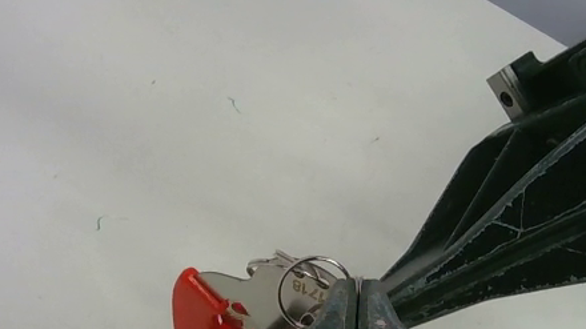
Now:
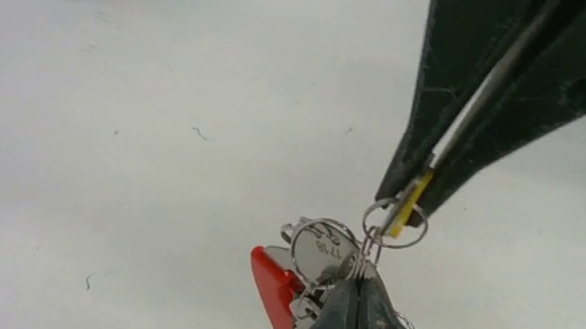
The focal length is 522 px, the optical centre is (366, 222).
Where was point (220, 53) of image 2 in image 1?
[268, 32]
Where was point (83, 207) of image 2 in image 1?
[107, 147]
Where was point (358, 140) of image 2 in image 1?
[383, 151]
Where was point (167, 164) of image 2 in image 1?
[197, 127]
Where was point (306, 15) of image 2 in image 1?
[357, 17]
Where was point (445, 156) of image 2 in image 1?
moved
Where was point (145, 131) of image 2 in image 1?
[182, 88]
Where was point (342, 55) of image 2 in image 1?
[383, 65]
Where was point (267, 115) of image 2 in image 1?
[301, 104]
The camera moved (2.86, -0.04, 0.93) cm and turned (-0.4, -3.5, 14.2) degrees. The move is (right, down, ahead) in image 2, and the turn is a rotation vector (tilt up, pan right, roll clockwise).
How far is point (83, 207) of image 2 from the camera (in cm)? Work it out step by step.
Match in image 1: (107, 147)
Lens distortion: small
With the camera's turn undone = (107, 147) rotated by (0.4, 3.5, -14.2) degrees = (135, 206)
Shift in x = 135 - 83 = 52 px
Pixels from centre = 135 - 366 = -231 px
Depth = (focal length · move right - pixels from centre · move ahead) / shift = (522 · 2.86 - (-231) · 0.93) / 52 = (1492.92 - (-214.83)) / 52 = 1707.75 / 52 = 32.8 cm
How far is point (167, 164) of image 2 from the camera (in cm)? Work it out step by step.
Match in image 1: (197, 127)
Lens distortion: small
With the camera's turn undone = (197, 127) rotated by (0.4, 3.5, -14.2) degrees = (213, 165)
Shift in x = 213 - 167 = 46 px
Pixels from centre = 213 - 366 = -153 px
Depth = (focal length · move right - pixels from centre · move ahead) / shift = (522 · 2.86 - (-153) · 0.93) / 46 = (1492.92 - (-142.29)) / 46 = 1635.21 / 46 = 35.5 cm
